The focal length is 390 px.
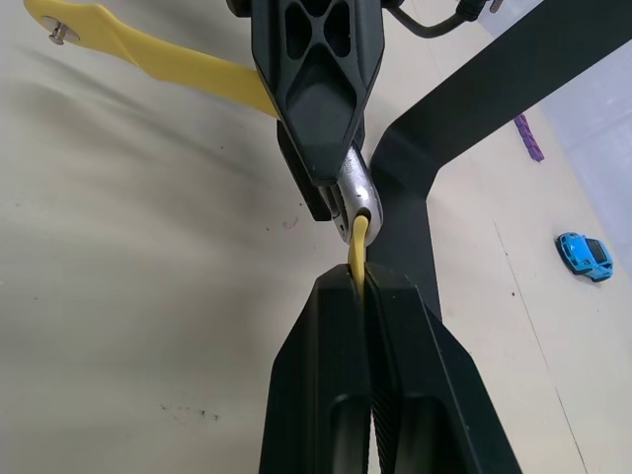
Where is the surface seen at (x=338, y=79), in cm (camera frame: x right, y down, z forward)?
(0.5, -3.4, 8.5)

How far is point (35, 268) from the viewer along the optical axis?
0.114m

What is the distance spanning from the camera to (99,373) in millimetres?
111

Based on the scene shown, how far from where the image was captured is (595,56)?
18.8 cm

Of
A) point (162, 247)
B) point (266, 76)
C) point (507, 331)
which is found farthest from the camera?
point (507, 331)

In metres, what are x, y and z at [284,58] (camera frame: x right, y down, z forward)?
(-0.006, -0.038, 0.082)

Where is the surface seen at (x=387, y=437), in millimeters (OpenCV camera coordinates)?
(12, 34, 65)

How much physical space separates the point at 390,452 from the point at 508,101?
21.1cm

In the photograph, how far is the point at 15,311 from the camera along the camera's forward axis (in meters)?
0.106

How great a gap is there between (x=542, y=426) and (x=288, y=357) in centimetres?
24.5

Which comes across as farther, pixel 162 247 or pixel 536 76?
pixel 536 76

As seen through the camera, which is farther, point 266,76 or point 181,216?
point 181,216

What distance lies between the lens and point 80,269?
0.121m

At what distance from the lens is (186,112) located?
179 mm

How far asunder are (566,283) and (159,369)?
1.326 ft

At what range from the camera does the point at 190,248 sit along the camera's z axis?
0.485 ft

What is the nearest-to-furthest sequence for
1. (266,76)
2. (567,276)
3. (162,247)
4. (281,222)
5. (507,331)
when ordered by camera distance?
(266,76) < (162,247) < (281,222) < (507,331) < (567,276)

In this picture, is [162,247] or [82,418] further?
[162,247]

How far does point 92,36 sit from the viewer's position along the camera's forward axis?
11.6 cm

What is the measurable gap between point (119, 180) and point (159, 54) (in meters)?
0.054

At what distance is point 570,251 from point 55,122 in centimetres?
46.0

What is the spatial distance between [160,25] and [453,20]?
142 millimetres

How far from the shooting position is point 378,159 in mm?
252
